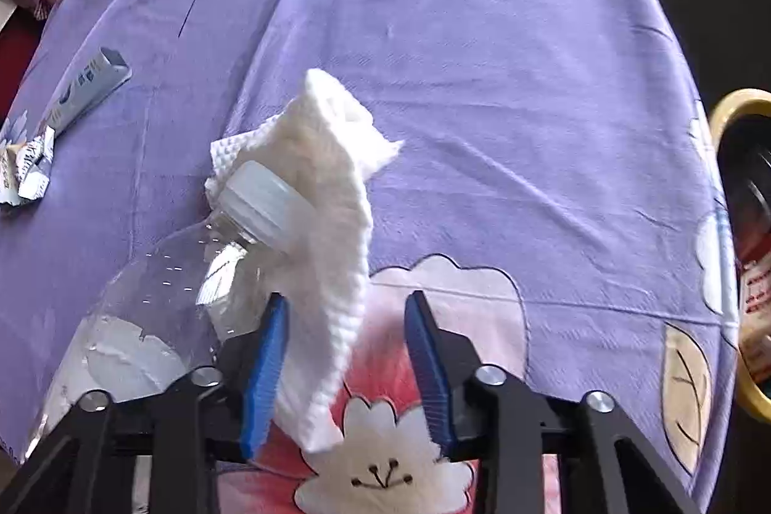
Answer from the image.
* **larger camera distance the wrapper or the white cap:** the wrapper
* **width (the white cap):** 2 centimeters
* **lens-to-tissue distance:** 10 centimeters
